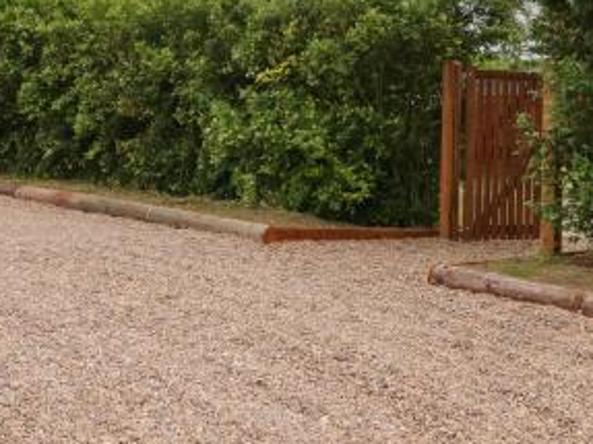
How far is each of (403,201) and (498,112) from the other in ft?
4.19

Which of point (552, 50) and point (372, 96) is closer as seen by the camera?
point (552, 50)

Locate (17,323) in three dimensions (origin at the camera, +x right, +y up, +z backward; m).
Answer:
(-1.60, -0.58, -6.39)

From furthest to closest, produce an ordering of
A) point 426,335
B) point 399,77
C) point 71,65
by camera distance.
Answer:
point 71,65 > point 399,77 > point 426,335

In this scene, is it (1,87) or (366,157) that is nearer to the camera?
(366,157)

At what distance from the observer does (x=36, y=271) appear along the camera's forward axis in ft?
26.6

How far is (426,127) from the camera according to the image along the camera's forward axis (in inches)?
419

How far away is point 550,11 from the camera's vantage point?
8288mm

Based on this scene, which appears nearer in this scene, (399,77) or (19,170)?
(399,77)

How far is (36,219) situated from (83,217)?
0.54 m

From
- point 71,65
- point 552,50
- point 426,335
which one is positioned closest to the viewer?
point 426,335

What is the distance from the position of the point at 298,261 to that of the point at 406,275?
0.94m

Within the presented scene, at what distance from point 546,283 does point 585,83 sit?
1431mm

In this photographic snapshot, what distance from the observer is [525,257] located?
913 centimetres

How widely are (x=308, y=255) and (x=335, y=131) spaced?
166 cm

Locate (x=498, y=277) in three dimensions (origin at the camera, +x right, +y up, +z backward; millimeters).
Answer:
(1391, -373, -7889)

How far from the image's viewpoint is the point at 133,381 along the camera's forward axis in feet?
17.2

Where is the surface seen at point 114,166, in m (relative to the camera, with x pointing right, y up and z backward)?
(-2.26, 0.69, -13.68)

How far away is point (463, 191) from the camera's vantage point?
34.7 ft

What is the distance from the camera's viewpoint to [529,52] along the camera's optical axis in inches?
344

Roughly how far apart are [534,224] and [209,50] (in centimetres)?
371

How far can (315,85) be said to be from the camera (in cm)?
1041

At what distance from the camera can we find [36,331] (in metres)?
6.20
